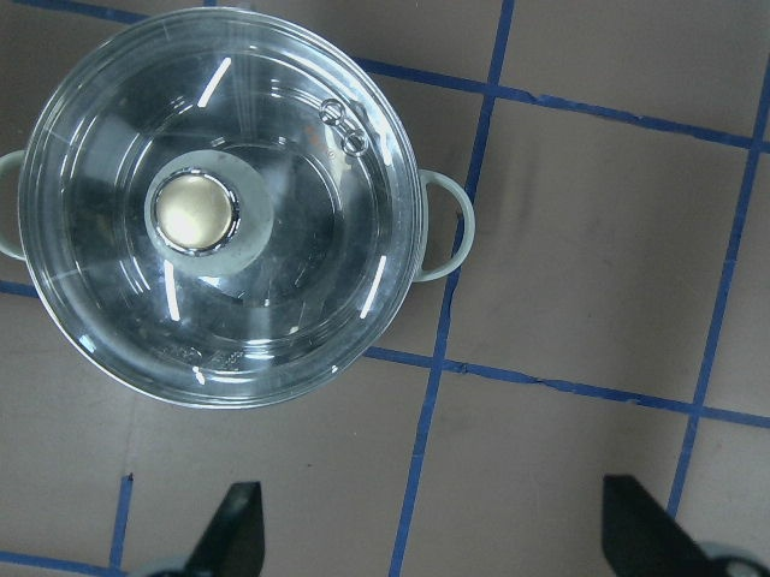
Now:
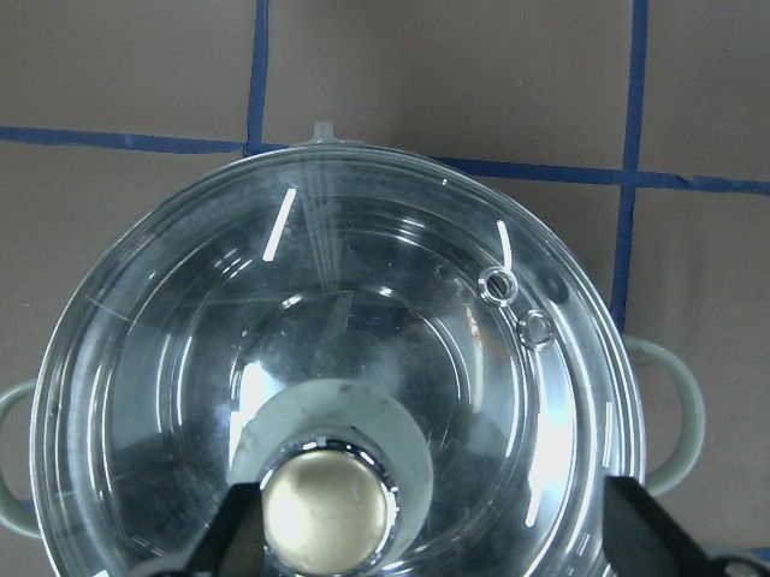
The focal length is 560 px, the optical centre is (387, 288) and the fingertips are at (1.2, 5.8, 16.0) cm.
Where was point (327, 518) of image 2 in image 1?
[194, 212]
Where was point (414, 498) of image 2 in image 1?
[259, 231]
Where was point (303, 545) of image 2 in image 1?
[178, 225]
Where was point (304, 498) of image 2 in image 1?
[183, 199]
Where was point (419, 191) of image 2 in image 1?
[293, 48]
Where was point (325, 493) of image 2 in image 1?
[195, 197]
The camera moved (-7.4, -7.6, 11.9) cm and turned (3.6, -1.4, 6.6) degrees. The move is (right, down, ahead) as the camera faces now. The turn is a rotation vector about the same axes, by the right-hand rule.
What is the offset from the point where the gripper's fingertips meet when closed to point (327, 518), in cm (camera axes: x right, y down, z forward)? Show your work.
Match in image 1: (194, 212)
Lens distortion: small
Without the rotation = (194, 212) rotated by (-3.6, 1.4, -6.6) degrees = (205, 270)
Shift in y = 270 - 518 = -248 px
Pixels from centre = 270 - 288 = -18 px
Depth = (focal length * move down - pixels from centre * move ahead) / shift = (560 * (-7.6) - (-18) * 11.9) / (-248) = (-4256 - (-214.2)) / (-248) = -4041.8 / (-248) = 16.3 cm
Right of the camera = (x - centre x) * depth / focal length = (327 - 387) * 16.3 / 560 = -1.7 cm
Down from the camera = (y - centre y) * depth / focal length = (518 - 288) * 16.3 / 560 = 6.7 cm
From the fingertips = (right, down, depth) - fingertips = (-1.7, 6.7, 16.3) - (1.2, 5.8, 16.0) = (-2.9, 0.9, 0.3) cm
Would closing now pinch that exact spot? maybe
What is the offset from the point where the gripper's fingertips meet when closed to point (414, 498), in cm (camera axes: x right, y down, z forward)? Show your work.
Match in image 1: (259, 231)
Lens distortion: small
Without the rotation = (259, 231) rotated by (-3.6, 1.4, -6.6) degrees = (270, 281)
Shift in y = 281 - 498 = -217 px
Pixels from centre = 281 - 288 = -7 px
Depth = (focal length * move down - pixels from centre * move ahead) / shift = (560 * (-7.6) - (-7) * 11.9) / (-217) = (-4256 - (-83.3)) / (-217) = -4172.7 / (-217) = 19.2 cm
Right of the camera = (x - centre x) * depth / focal length = (414 - 387) * 19.2 / 560 = 0.9 cm
Down from the camera = (y - centre y) * depth / focal length = (498 - 288) * 19.2 / 560 = 7.2 cm
From the fingertips = (right, down, depth) - fingertips = (0.9, 7.2, 19.2) - (1.2, 5.8, 16.0) = (-0.3, 1.4, 3.2) cm
Would closing now pinch that exact spot? no
